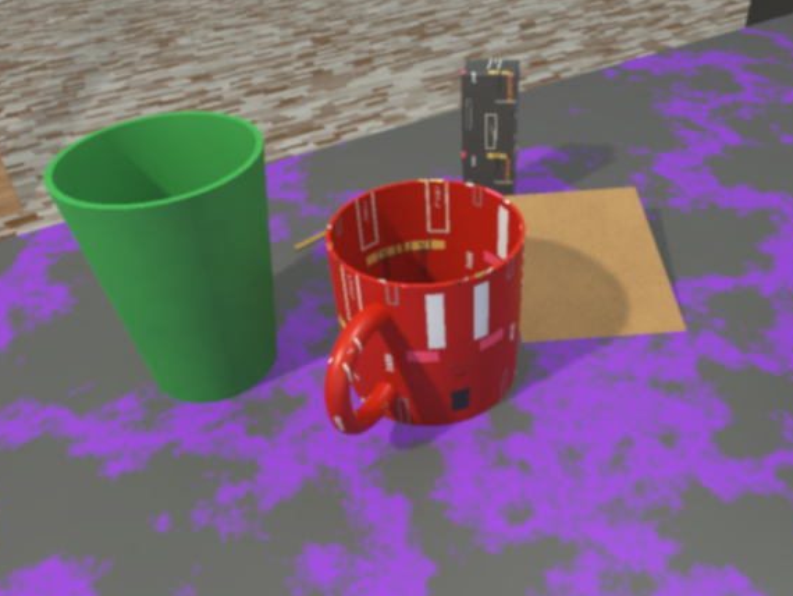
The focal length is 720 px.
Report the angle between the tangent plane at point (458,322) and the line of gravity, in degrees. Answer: About 0 deg.
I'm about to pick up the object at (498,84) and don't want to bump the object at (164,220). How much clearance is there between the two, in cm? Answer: About 14cm.
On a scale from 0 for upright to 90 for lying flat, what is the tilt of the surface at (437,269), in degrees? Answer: About 1 deg.
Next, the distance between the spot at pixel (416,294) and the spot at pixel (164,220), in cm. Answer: About 10cm.
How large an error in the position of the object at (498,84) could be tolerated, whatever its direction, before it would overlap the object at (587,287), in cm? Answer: About 2cm.
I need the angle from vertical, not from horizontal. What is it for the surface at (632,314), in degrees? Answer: About 75 deg.
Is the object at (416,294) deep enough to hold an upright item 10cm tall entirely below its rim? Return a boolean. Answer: False
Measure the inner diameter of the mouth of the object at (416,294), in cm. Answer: About 8cm.
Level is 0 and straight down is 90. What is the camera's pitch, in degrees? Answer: About 38 deg.
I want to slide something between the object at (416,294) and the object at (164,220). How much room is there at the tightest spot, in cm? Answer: About 3cm.
